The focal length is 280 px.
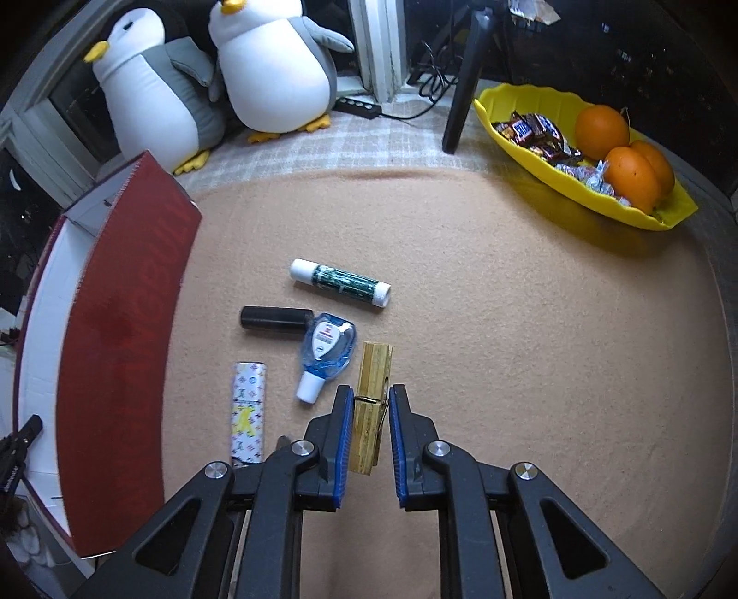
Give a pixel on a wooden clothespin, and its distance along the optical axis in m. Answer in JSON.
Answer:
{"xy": [371, 406], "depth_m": 0.116}

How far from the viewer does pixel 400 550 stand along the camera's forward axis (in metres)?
0.135

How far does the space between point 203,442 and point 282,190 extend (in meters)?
0.230

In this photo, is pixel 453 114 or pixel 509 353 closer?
pixel 509 353

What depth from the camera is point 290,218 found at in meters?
0.228

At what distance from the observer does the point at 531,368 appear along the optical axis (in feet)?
0.543

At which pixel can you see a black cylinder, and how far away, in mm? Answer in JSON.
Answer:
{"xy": [275, 318], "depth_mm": 182}

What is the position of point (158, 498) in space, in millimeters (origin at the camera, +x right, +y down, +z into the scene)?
(-171, 144, 147)

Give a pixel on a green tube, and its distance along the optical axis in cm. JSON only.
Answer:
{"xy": [342, 282], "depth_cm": 18.4}

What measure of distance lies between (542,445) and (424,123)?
328 mm

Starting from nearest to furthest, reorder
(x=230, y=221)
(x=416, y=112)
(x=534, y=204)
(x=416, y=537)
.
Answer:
(x=416, y=537) < (x=534, y=204) < (x=230, y=221) < (x=416, y=112)

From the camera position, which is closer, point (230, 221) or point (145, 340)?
point (145, 340)

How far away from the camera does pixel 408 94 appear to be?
28.5 centimetres

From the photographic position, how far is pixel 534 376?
0.536ft

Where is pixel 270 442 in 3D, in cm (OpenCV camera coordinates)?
(-6.6, 8.1, 16.7)

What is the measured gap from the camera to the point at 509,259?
0.634 feet

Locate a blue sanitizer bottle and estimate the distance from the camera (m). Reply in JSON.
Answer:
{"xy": [325, 350], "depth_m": 0.167}

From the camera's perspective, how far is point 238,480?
6.6 centimetres

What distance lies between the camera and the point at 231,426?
16.3 centimetres

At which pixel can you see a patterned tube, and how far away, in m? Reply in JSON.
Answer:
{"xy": [249, 410], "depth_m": 0.165}

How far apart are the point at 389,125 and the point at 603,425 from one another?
1.154ft

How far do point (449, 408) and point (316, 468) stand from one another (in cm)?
11.1
